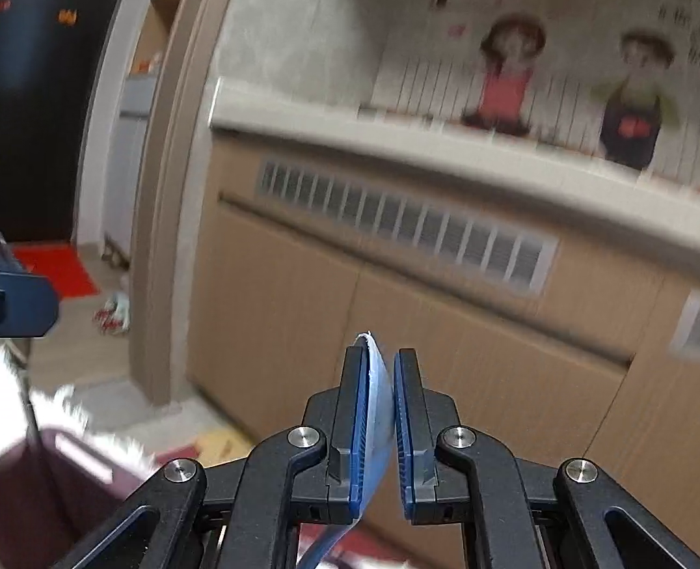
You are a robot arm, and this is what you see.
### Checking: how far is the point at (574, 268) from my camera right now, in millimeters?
around 453 mm

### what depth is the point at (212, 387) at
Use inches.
around 40.2 in

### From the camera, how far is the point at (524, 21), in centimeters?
around 91.2 cm

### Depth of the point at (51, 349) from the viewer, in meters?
around 1.090 m

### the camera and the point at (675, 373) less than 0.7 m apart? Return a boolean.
true

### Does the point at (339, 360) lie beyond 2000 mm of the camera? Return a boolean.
false

